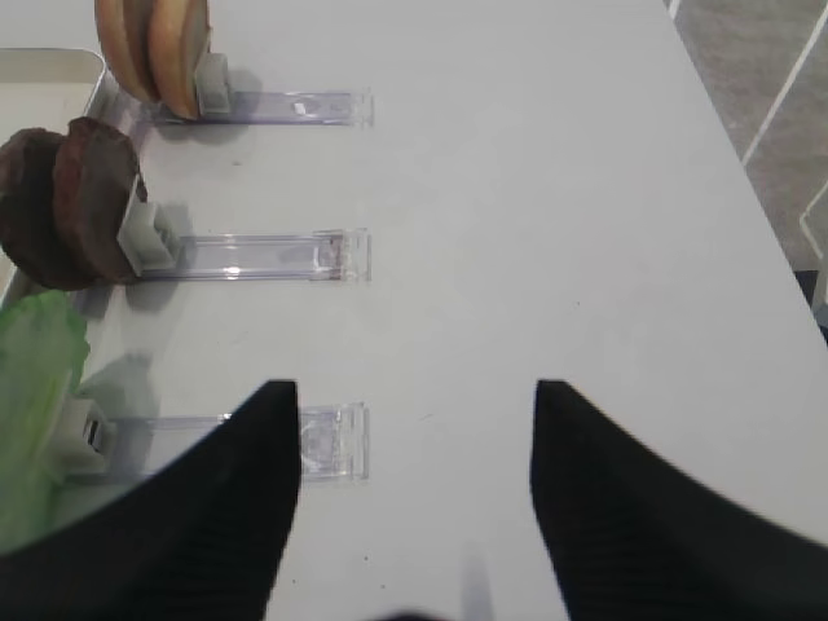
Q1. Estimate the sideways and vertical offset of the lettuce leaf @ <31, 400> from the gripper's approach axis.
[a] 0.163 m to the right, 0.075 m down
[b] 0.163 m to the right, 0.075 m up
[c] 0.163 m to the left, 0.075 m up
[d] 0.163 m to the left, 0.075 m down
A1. d

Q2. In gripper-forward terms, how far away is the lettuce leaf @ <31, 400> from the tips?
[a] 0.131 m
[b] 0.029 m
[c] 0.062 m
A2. a

